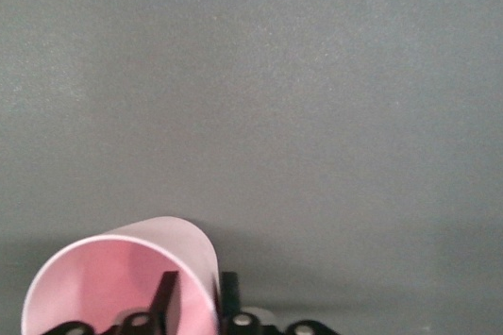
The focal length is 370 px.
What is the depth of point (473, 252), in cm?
21.6
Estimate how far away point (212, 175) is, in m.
0.217
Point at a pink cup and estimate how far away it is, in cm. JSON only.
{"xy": [105, 275], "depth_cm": 19.3}
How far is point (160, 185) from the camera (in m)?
0.217
